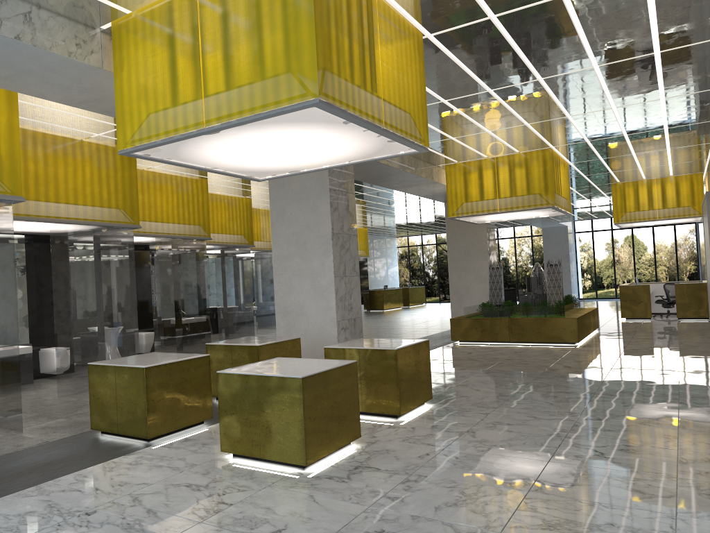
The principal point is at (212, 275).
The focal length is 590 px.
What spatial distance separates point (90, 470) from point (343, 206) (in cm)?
891

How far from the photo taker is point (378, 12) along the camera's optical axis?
297 inches

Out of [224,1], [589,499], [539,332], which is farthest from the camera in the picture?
[539,332]

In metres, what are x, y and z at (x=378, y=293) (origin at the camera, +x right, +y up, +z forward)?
(11.99, -1.31, 42.32)

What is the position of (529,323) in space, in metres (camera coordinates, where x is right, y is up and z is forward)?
(9.83, -1.49, 18.29)

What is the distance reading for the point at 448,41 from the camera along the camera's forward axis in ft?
30.3

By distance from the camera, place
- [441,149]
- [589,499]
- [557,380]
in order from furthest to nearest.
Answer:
[441,149] → [557,380] → [589,499]

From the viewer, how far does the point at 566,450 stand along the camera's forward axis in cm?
742

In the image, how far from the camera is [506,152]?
1786cm

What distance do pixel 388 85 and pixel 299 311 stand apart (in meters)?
7.11

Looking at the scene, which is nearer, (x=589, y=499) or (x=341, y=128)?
(x=589, y=499)

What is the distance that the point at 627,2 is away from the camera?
321 inches

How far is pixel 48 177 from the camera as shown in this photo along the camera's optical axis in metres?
13.0

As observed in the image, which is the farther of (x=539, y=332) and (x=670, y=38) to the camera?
(x=539, y=332)

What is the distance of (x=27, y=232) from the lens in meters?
15.7

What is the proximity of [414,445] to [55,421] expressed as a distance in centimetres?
613

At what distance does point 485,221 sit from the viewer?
831 inches

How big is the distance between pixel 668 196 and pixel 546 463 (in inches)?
932

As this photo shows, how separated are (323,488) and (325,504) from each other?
47 cm

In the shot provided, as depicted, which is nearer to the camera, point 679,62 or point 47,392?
point 679,62

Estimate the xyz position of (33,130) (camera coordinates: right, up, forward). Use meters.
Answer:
(-3.82, 3.12, 12.76)

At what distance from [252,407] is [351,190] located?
8.32 metres

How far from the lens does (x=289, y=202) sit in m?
14.1
